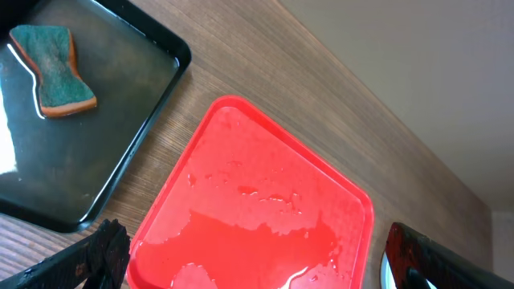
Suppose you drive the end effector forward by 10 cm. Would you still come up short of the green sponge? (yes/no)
Yes
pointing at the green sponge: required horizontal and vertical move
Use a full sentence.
Centering the claw on the green sponge means moving it 21.6 cm left and 2.2 cm up.
